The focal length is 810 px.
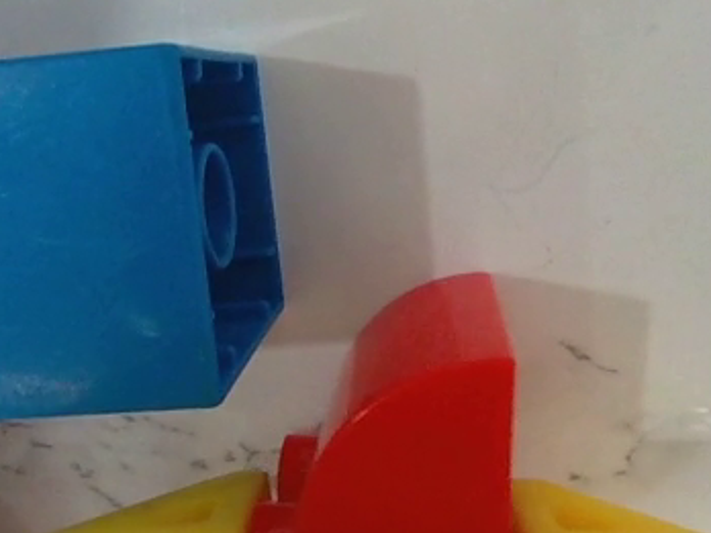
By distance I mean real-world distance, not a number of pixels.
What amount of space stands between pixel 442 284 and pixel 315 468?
30 millimetres

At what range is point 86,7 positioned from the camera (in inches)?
3.77

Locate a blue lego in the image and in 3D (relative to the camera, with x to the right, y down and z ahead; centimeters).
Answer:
(15, 233), at (-3.0, -0.3, 7.1)

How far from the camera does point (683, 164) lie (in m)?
0.093

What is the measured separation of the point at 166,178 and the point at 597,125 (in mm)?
52

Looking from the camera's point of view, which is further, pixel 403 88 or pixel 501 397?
pixel 403 88

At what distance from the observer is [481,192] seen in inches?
3.79

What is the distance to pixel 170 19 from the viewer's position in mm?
95

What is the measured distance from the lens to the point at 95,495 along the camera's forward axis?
0.110 m

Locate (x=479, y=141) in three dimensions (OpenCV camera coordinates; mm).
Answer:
(15, -15, 95)

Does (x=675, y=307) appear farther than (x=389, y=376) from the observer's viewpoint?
Yes

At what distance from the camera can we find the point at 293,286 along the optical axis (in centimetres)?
10.1

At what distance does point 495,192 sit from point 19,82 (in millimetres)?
54

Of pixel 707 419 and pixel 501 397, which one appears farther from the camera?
pixel 707 419

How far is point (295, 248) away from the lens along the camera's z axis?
100 mm

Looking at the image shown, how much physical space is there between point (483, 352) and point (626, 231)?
3.4 cm

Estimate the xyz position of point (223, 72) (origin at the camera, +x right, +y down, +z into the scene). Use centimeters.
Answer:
(-1.4, -2.0, 8.3)

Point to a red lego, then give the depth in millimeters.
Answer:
(413, 489), 74 millimeters

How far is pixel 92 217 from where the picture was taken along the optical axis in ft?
0.230
